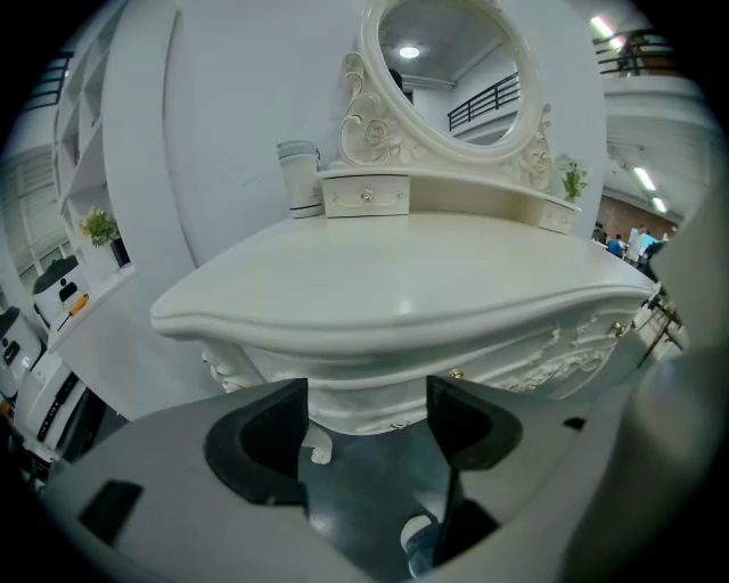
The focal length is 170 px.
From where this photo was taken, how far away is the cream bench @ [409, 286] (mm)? about 100 mm
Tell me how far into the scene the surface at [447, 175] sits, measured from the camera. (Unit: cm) about 28.2 cm
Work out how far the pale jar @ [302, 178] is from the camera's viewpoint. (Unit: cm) about 33.1 cm
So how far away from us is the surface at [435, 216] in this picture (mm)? about 320 mm
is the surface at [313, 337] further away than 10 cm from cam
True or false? false
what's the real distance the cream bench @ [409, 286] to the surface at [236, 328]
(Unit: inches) about 4.1 in
